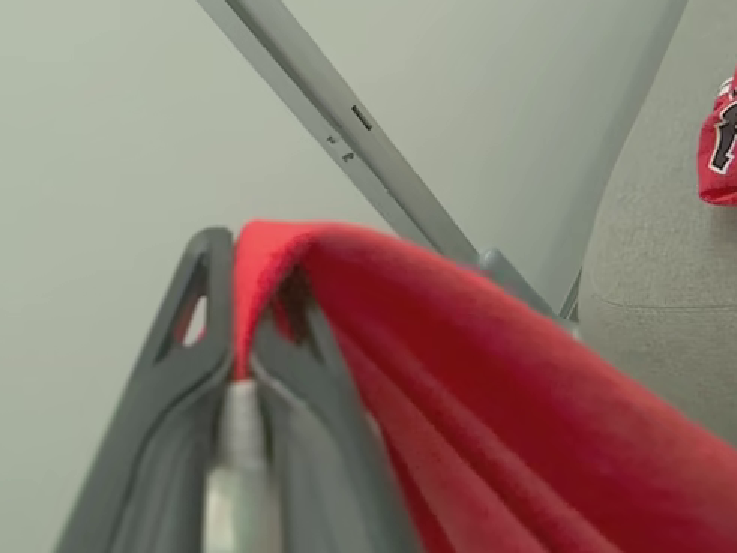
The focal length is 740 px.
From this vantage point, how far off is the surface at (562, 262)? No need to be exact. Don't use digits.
forty-five inches
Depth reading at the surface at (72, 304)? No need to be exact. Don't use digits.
twenty-four inches
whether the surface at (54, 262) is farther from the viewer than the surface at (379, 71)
no
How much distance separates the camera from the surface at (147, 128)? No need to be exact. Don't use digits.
twenty-six inches
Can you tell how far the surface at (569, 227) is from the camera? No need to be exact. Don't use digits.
forty-six inches
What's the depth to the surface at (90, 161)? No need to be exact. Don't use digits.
twenty-five inches
